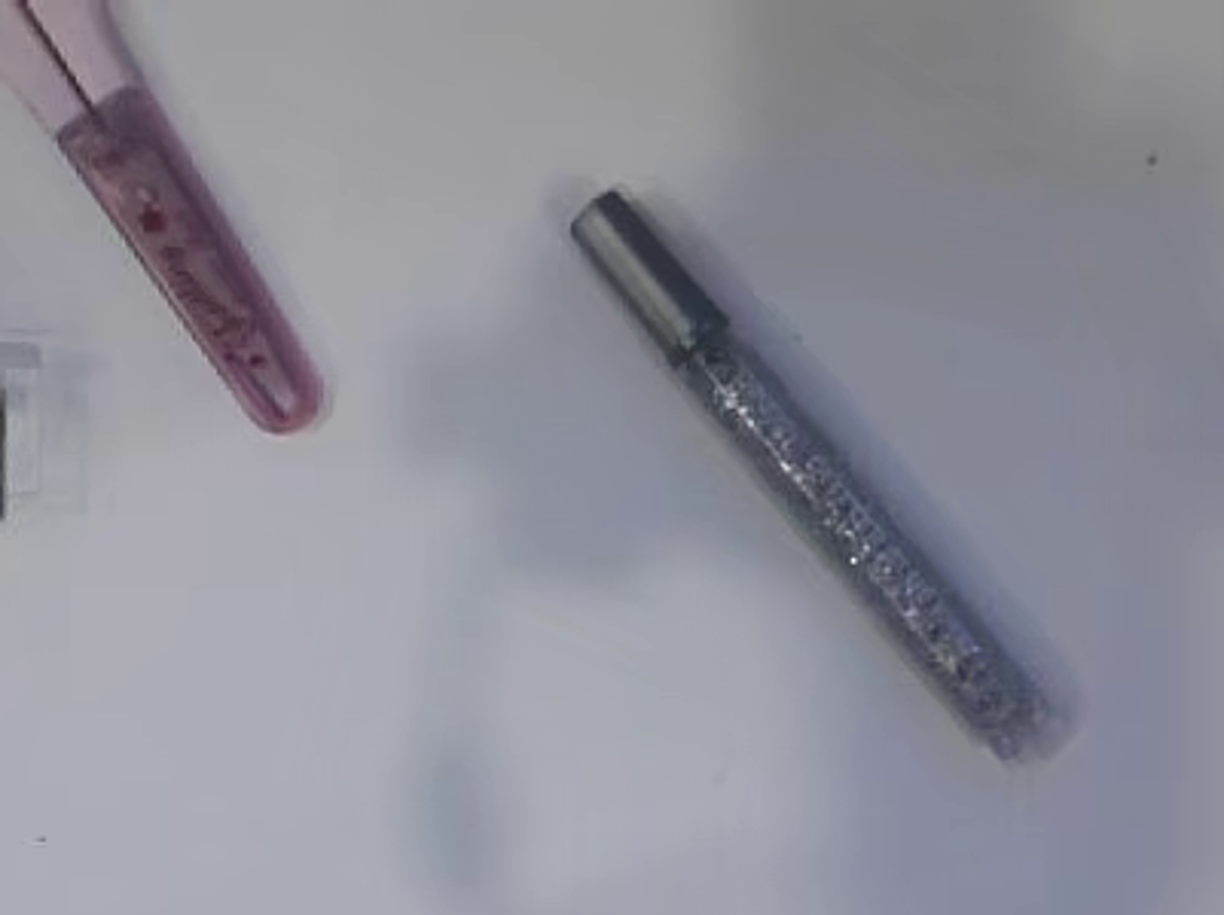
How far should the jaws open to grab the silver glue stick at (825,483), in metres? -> 0.015 metres
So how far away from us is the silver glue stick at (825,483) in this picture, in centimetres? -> 27.2 centimetres
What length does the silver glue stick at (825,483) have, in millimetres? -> 131 millimetres
